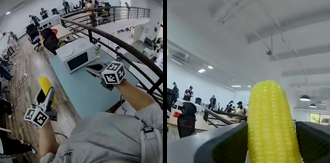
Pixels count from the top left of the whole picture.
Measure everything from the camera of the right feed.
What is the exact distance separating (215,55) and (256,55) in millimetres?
1779

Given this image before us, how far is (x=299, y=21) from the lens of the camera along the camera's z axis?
6.365 ft

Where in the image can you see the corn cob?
(273,160)

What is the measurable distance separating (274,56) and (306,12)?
2.390m

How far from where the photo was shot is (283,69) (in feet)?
15.562

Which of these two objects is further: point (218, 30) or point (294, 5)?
point (218, 30)

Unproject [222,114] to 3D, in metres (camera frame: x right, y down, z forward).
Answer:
(-0.833, 1.010, 2.798)

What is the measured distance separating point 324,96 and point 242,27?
21.503 ft

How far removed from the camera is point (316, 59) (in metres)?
3.129

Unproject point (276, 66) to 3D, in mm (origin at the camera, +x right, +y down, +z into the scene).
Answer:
(1437, -808, 4536)

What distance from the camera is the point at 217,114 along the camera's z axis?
1.931m

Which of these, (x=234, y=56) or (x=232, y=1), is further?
(x=234, y=56)

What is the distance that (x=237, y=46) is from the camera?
298.1 cm

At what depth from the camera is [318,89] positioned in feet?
16.423

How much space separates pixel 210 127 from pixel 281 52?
3555 millimetres

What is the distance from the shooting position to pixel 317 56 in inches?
115.86

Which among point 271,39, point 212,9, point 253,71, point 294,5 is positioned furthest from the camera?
point 253,71

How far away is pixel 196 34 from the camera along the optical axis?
2077 mm
